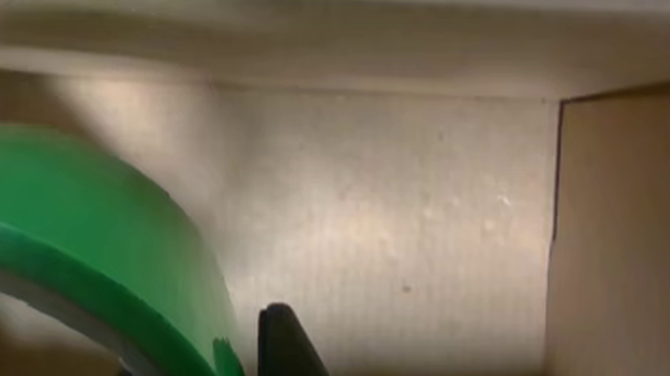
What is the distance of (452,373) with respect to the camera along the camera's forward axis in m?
0.195

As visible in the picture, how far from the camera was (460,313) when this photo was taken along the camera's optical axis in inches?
7.64

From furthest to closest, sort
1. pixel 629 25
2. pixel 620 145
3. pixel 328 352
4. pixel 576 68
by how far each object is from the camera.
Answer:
1. pixel 328 352
2. pixel 620 145
3. pixel 576 68
4. pixel 629 25

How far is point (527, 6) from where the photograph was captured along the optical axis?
0.291ft

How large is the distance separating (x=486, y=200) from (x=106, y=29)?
0.127 meters

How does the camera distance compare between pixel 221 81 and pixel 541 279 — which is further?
pixel 541 279

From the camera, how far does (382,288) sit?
0.191m

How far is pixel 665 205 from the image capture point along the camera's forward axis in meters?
0.147

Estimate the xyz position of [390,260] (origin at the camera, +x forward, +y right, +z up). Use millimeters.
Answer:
(191, 16, -21)

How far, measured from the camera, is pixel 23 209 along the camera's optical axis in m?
0.062

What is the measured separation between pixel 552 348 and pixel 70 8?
163mm

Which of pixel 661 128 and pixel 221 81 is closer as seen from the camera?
pixel 661 128

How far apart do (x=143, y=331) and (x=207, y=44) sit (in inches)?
2.75

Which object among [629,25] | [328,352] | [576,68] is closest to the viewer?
[629,25]

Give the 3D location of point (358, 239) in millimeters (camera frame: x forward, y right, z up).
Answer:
(189, 6, -15)

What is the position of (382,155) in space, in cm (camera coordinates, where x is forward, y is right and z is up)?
(18.8, 1.4, 1.0)

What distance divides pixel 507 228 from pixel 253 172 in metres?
0.077

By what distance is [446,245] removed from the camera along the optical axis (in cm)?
19.2

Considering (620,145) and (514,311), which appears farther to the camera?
(514,311)

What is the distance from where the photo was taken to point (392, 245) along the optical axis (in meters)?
0.190

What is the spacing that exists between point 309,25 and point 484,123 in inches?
4.04

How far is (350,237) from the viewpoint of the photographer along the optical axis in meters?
0.188

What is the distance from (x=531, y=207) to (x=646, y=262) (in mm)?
45
